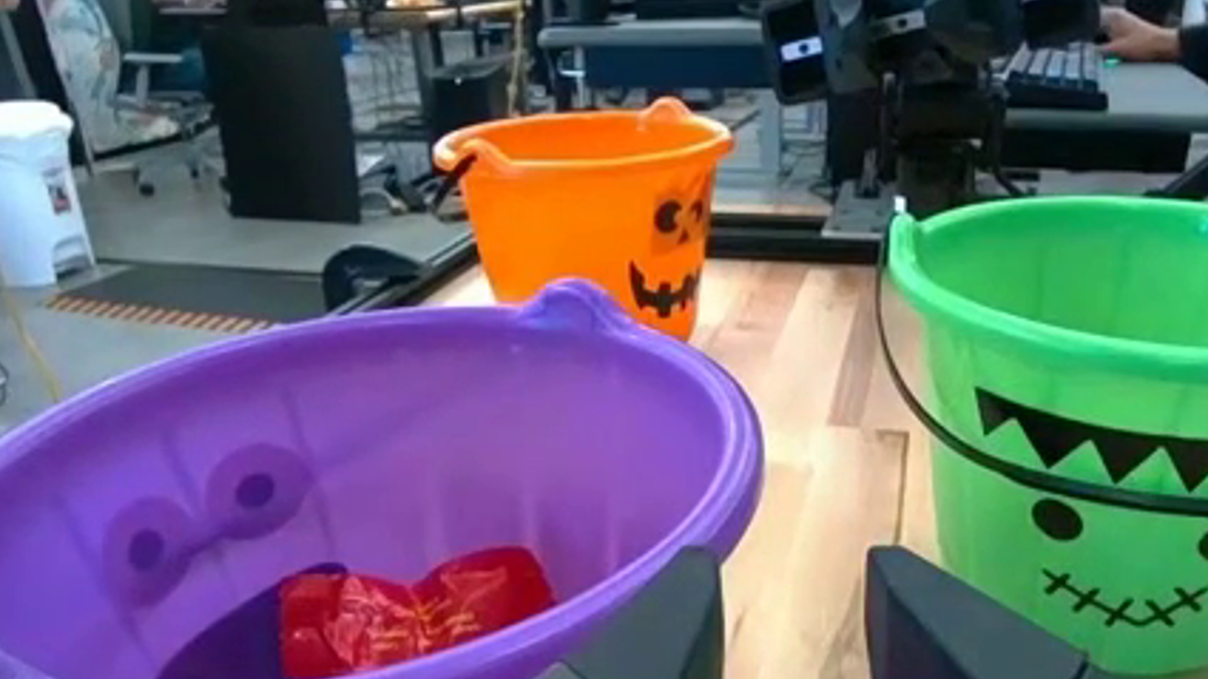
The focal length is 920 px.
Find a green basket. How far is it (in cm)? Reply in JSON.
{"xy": [1118, 504], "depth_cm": 27.6}
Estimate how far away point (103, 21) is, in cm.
460.0
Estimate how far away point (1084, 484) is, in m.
0.278
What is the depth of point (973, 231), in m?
0.352
